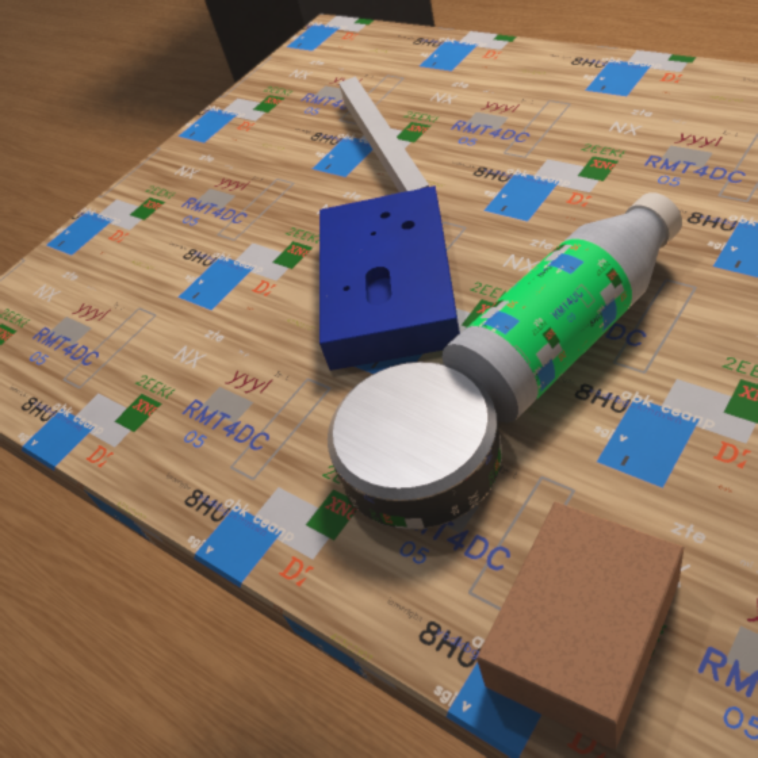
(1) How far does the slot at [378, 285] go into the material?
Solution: About 0.9 cm
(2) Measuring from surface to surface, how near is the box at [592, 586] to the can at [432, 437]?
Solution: About 3.9 cm
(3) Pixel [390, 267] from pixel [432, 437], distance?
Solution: About 14.4 cm
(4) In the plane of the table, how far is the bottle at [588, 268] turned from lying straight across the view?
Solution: About 44 deg
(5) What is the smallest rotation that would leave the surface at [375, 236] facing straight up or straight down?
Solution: About 1 deg
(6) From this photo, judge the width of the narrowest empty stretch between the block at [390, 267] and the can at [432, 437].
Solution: About 3.4 cm
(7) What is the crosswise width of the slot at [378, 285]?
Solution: About 1.5 cm
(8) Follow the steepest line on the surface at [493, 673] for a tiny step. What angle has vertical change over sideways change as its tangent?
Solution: About 89 deg
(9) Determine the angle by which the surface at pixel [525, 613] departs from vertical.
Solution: About 90 deg
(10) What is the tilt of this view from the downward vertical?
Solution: About 43 deg
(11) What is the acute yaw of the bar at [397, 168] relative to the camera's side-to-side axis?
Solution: About 72 deg
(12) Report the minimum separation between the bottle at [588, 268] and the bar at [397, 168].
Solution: About 12.5 cm
